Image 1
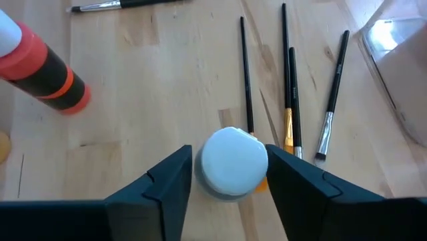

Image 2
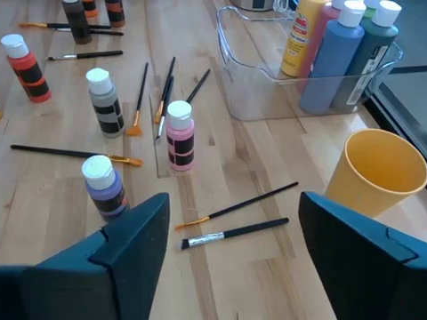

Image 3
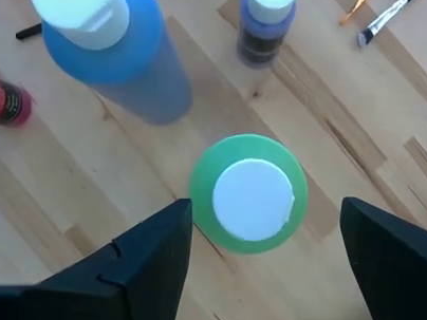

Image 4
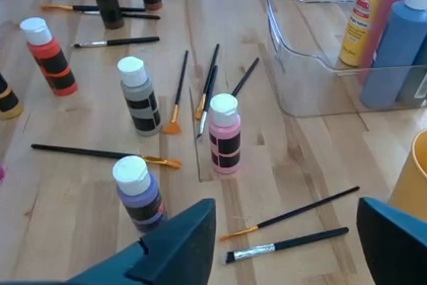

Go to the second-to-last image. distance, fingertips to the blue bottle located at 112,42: 0.09 m
